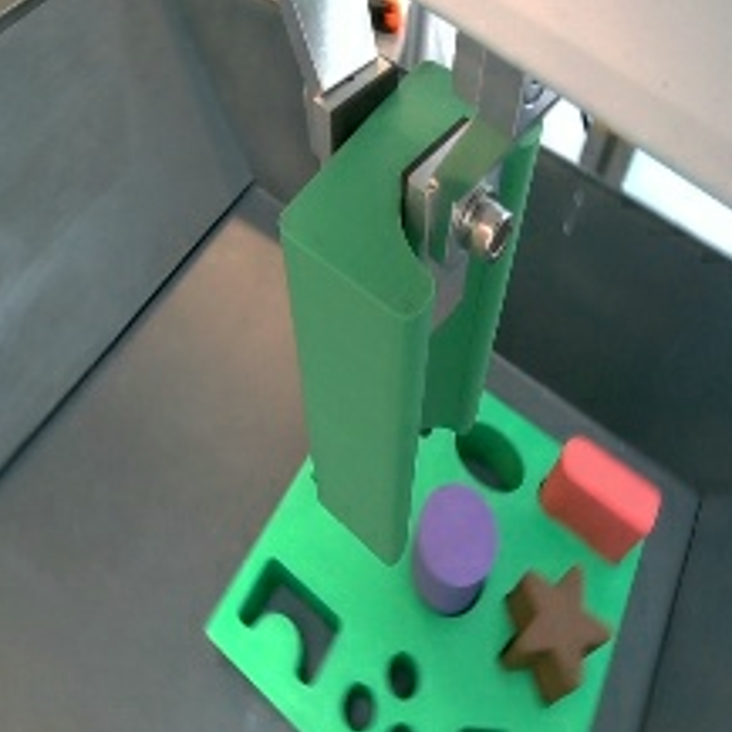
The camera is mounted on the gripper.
**Question:** Which is at less depth: point (136, 423) or point (244, 264)?
**Answer:** point (136, 423)

**Question:** How much distance separates the camera from point (301, 450)? In centimetres, please. Just the number.
**Answer:** 45.5

**Question:** Which sits closer to the camera, point (339, 274) or point (86, 575), in this frame?
**Answer:** point (339, 274)

**Question:** Find the real distance, not the image one, between point (268, 204) and point (136, 423). In centimetres, please. Just the number.
**Answer:** 22.4

**Question:** Estimate the camera's range to point (726, 696). In centimetres, please. Just the number.
**Answer:** 34.4

**Question:** I'd like the distance from the camera to point (268, 204). In centimetres, please. Just the number.
**Answer:** 57.2

